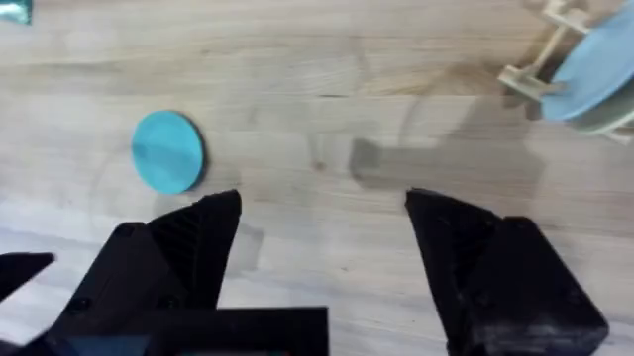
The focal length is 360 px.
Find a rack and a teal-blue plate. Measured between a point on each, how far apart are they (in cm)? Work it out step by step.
Rack: at (535, 79), depth ≈ 34.6 cm
Teal-blue plate: at (169, 151), depth ≈ 49.5 cm
Offset across the image ≈ 41.6 cm
Depth offset = 49.5 - 34.6 = 14.9 cm
Distance = √(offset across the image² + depth offset²) = √(41.6² + 14.9²) = 44.2 cm
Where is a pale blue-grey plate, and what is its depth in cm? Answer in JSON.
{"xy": [594, 67], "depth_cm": 28.5}
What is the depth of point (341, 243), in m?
0.443
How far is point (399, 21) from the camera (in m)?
0.387
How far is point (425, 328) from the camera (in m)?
0.426
